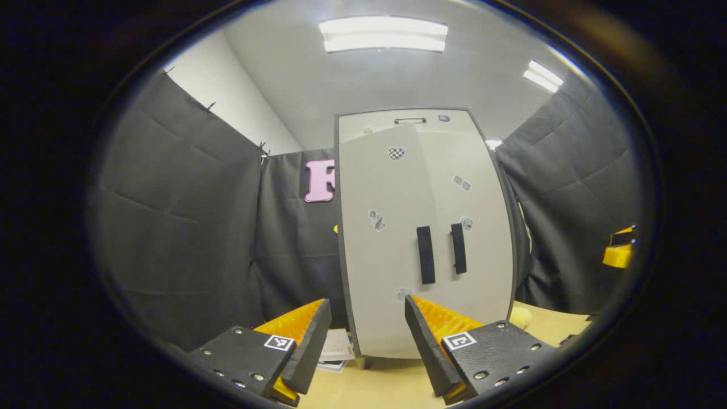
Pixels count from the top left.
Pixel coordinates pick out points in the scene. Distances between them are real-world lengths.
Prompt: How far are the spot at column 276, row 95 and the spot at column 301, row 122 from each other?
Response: 72.5 cm

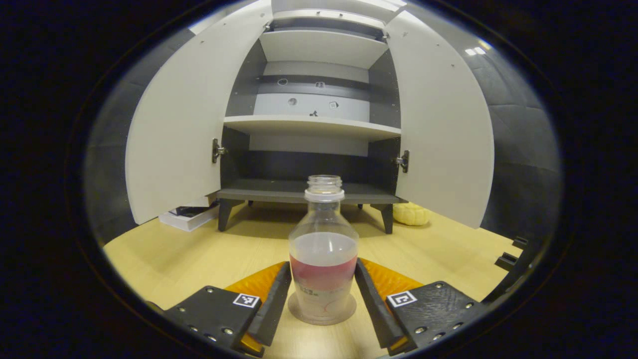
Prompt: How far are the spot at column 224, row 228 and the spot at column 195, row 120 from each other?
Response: 33.1 cm

